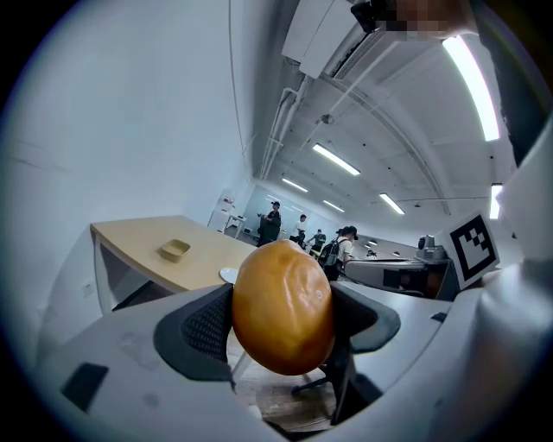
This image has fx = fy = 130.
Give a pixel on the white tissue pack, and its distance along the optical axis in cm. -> The camera can't see the white tissue pack from here.
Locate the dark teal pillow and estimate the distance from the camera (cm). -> This photo doesn't show any dark teal pillow.
